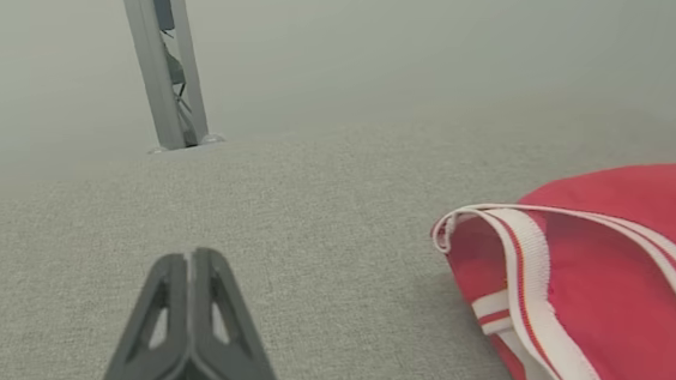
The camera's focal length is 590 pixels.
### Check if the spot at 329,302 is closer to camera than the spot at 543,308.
no

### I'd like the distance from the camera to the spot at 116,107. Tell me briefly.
The spot at 116,107 sits about 0.741 m away.

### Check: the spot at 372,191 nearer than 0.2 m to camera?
no

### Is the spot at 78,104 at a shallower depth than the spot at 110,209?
no

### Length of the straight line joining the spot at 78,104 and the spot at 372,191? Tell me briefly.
I get 0.497 m.

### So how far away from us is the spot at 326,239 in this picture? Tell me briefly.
Approximately 0.351 m.

